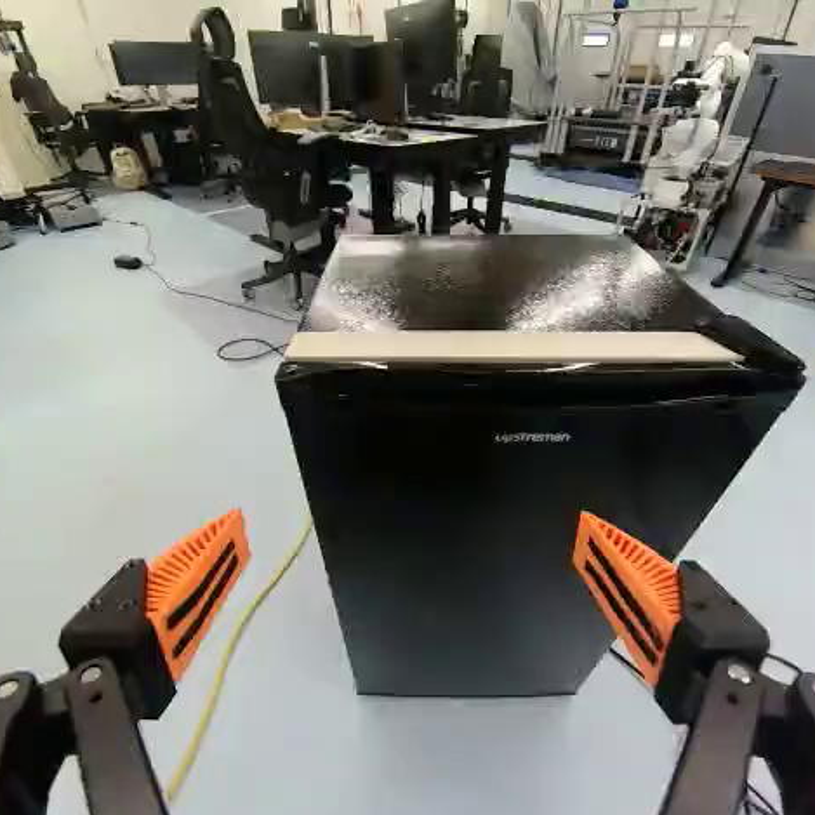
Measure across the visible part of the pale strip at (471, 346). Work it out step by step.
Physical size ≈ 42.3 cm
Opposite edges: (289, 346), (723, 346)
Apparent size = 723 - 289 = 434 px
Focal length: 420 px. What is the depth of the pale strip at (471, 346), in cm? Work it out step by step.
Depth = focal length · physical size / apparent size = 420 · 42.3 / 434 = 40.9 cm
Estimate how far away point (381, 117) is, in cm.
222.6
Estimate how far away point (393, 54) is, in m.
2.056
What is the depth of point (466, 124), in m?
2.191
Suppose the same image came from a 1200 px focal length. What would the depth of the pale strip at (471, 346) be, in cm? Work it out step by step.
Depth = focal length · physical size / apparent size = 1200 · 42.3 / 434 = 117.0 cm
